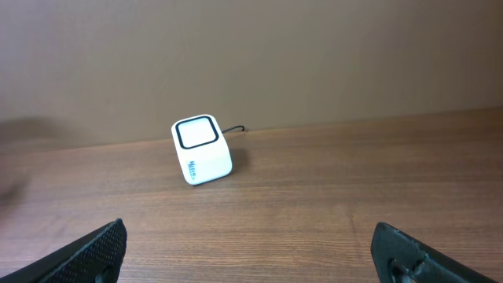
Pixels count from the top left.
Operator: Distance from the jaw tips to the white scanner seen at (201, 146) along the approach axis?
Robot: 33.9 centimetres
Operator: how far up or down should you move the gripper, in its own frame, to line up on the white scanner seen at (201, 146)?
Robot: down 12.8 centimetres
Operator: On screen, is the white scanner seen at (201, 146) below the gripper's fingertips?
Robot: no
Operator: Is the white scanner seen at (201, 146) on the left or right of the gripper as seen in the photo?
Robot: left
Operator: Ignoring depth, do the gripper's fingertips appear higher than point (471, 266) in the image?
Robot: yes
